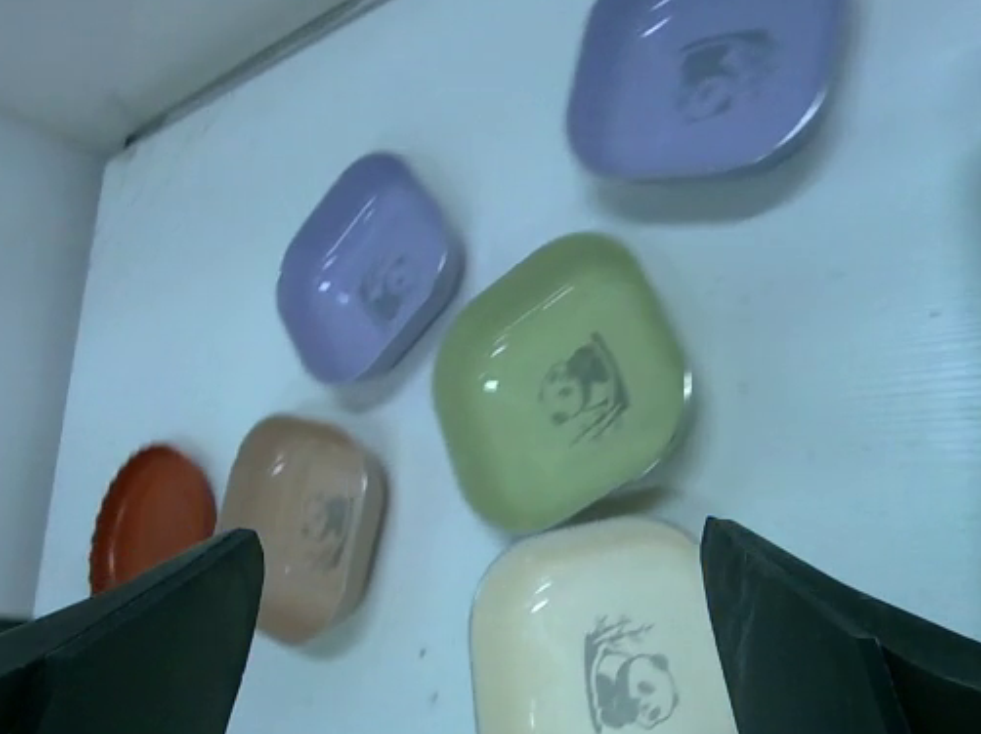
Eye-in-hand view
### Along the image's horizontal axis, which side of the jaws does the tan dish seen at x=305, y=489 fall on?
Left.

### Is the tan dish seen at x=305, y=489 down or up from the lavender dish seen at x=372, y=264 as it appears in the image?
Down.

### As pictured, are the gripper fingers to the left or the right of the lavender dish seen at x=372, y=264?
Right.

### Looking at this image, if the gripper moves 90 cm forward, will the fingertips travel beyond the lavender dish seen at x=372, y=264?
Yep.

